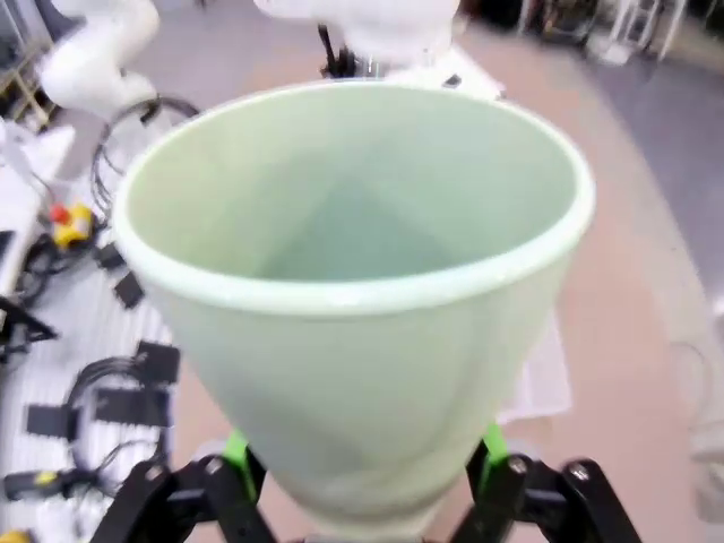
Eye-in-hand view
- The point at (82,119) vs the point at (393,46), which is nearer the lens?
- Closer: the point at (393,46)
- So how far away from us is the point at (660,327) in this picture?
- Around 421mm.
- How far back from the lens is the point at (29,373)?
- The point at (29,373) sits about 598mm away.
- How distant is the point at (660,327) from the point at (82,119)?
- approx 3258mm
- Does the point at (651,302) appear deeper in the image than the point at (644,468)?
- yes
